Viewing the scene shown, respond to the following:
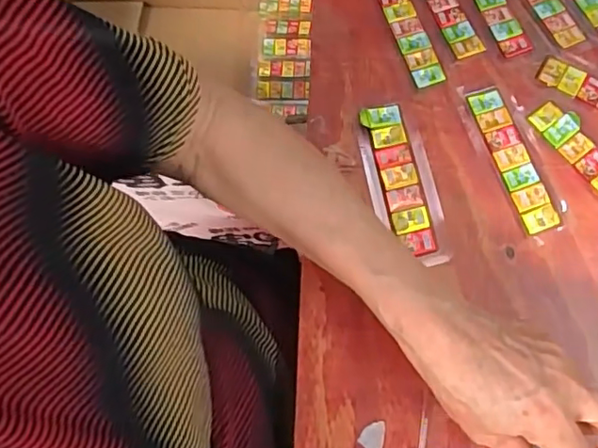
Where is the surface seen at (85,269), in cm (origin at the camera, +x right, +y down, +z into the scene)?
(-9.4, 1.8, 29.0)

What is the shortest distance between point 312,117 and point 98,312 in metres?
0.223

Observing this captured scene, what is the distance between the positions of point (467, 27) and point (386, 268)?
0.239 metres

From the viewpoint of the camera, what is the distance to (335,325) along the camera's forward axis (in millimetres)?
396

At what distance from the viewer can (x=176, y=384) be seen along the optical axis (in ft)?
1.097

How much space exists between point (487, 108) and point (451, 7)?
10.4 centimetres

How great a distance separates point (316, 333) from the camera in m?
0.394

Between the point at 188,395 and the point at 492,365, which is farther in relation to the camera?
the point at 188,395

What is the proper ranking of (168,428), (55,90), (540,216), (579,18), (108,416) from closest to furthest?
(55,90), (108,416), (168,428), (540,216), (579,18)

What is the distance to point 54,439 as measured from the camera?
26.7 centimetres

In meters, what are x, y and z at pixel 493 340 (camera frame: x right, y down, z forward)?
(0.111, 0.066, 0.313)

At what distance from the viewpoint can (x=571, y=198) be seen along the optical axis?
0.383 m

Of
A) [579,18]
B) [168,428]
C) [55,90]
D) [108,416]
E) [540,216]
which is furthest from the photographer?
[579,18]

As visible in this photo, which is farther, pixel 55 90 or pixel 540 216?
pixel 540 216

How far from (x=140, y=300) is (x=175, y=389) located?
0.178 ft

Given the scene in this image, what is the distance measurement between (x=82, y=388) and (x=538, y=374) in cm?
22.4

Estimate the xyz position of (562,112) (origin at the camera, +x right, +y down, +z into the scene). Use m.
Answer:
(0.206, -0.086, 0.400)

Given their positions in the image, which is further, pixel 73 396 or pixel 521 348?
pixel 521 348

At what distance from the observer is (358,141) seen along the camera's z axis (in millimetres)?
428

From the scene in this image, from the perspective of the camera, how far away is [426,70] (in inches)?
16.89

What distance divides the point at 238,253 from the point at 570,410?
0.289m

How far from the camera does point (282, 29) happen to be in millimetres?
868

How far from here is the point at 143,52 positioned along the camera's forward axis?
0.303 metres
